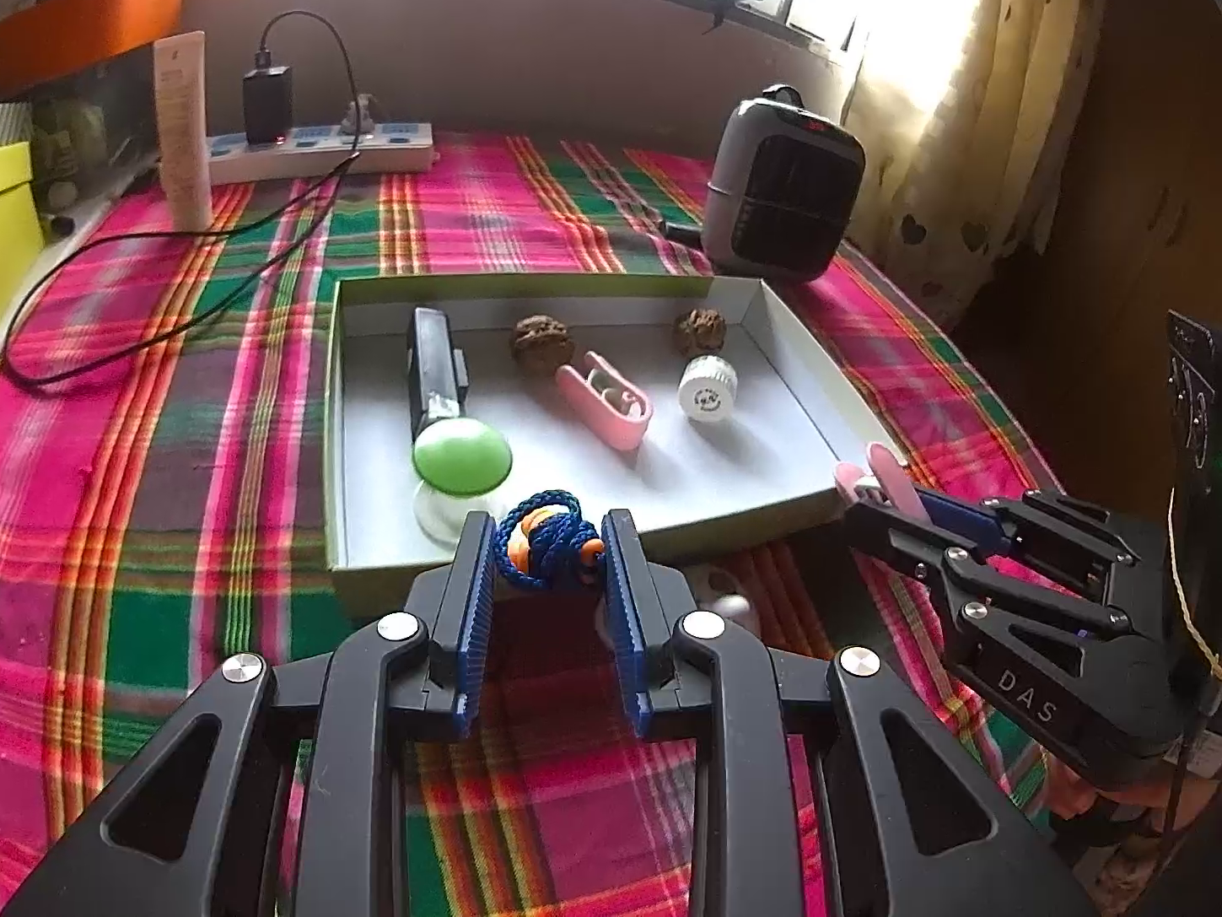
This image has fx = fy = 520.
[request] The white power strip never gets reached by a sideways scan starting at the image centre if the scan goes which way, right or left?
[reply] right
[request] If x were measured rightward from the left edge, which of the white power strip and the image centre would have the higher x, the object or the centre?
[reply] the centre
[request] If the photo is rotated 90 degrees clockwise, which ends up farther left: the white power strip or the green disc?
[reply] the green disc
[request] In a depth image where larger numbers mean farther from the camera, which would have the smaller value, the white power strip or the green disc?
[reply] the green disc
